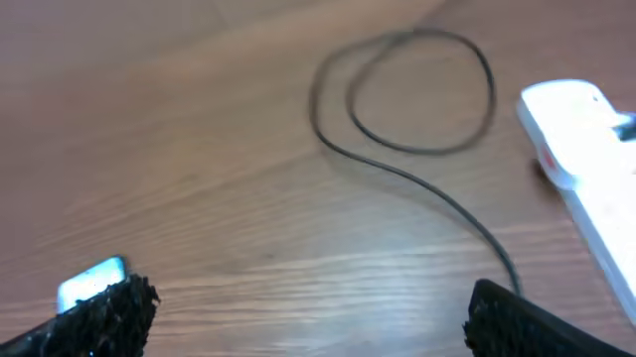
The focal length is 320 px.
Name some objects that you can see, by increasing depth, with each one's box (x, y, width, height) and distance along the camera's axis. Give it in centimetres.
- white power strip: [517, 79, 119, 246], 26.7 cm
- black cable: [309, 28, 214, 268], 40.6 cm

